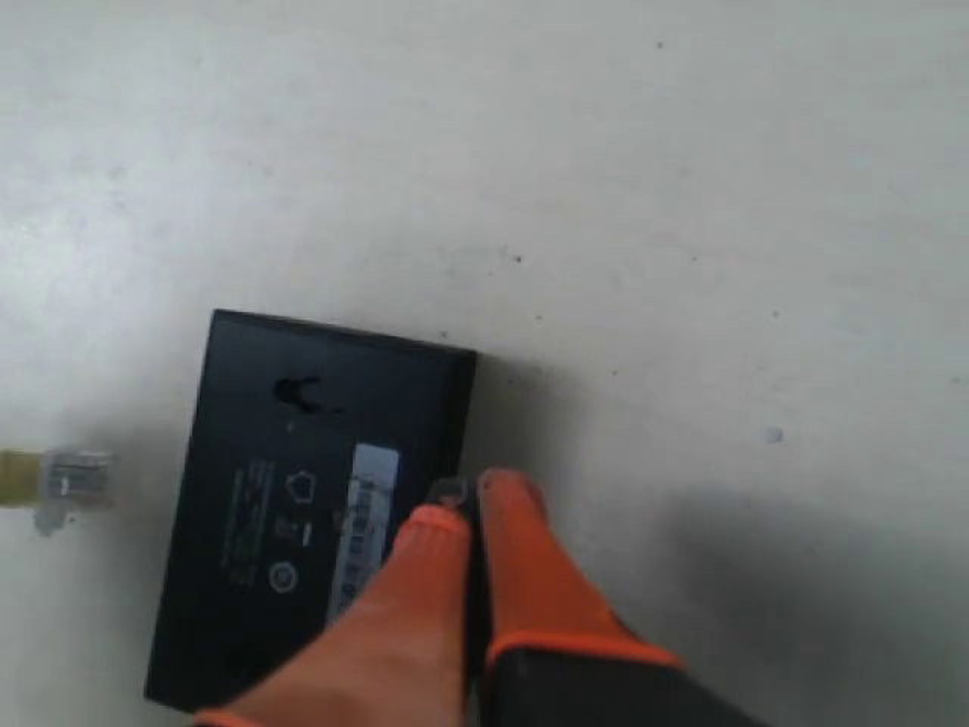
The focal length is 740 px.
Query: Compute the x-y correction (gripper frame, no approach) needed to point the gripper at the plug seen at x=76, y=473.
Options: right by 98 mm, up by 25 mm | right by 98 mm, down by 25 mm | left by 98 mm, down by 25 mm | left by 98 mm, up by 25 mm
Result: left by 98 mm, down by 25 mm
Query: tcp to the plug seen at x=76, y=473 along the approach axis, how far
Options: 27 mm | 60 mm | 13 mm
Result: 60 mm
